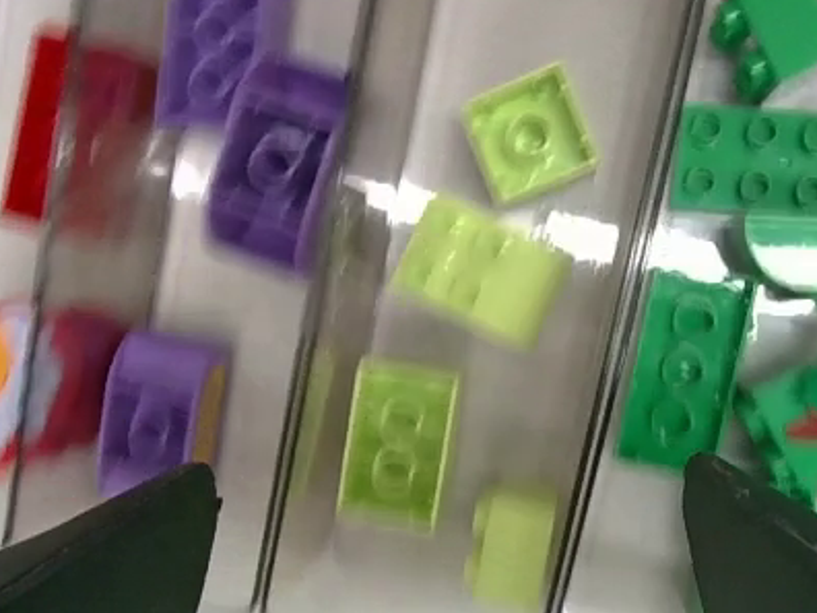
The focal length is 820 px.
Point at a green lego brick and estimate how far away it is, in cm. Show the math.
Pixel: (525, 126)
Edge pixels: (508, 84), (549, 188)
Size in the image = √((549 − 508)² + (188 − 84)²) = 112 px
Real size ≈ 3.3 cm
Distance = focal length × real size ÷ size in the image = 820 × 3.3 ÷ 112 = 24.2 cm
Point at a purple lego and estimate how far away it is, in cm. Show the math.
Pixel: (232, 9)
Edge pixels: (168, 17), (287, 32)
Size in the image = √((287 − 168)² + (32 − 17)²) = 120 px
Real size ≈ 3.6 cm
Distance = focal length × real size ÷ size in the image = 820 × 3.6 ÷ 120 = 24.6 cm
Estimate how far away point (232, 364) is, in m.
0.281
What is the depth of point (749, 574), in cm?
11.3
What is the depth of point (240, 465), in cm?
28.6
